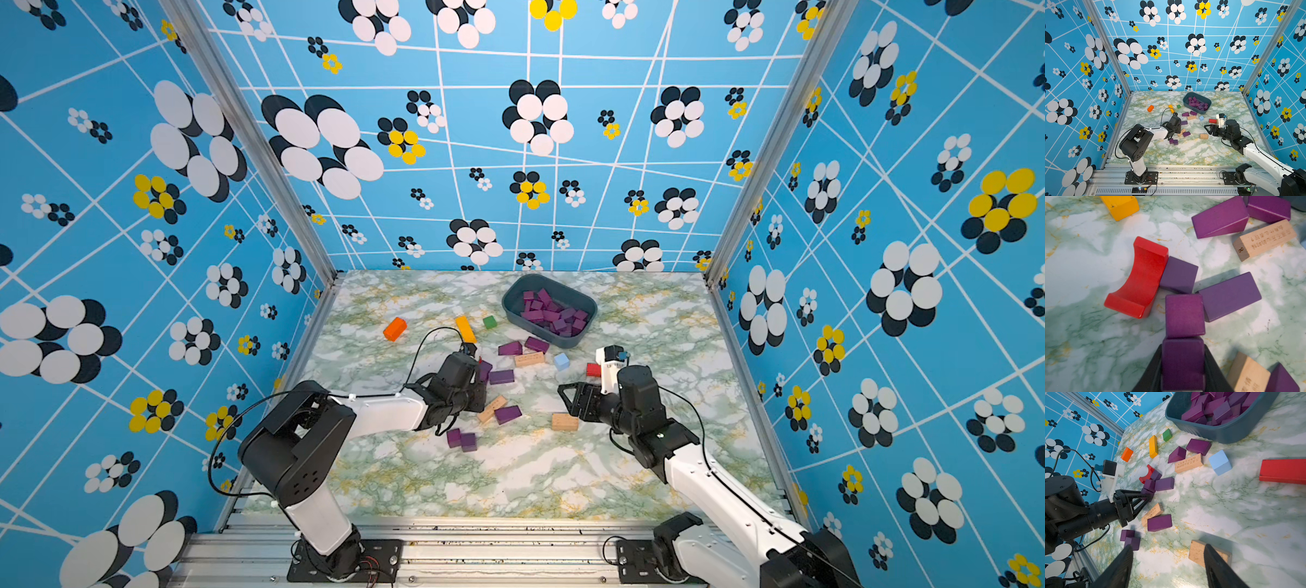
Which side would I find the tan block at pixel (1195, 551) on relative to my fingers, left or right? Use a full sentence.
To bring the tool in line with the tan block at pixel (1195, 551), nudge it right.
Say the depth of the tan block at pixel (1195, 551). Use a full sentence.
From where the picture was taken, the tan block at pixel (1195, 551) is about 18.1 cm away.
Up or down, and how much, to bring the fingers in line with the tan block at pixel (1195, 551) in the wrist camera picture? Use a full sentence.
The TCP, moving up or down in the tool frame to center on the tan block at pixel (1195, 551), needs to go 8.1 cm down.
